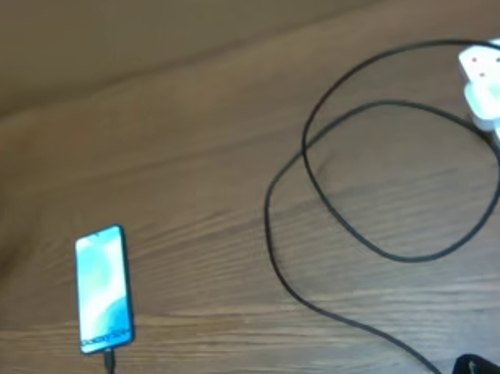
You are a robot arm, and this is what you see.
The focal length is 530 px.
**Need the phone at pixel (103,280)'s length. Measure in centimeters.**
around 15.8 cm

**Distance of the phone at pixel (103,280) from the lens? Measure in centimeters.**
around 69.4 cm

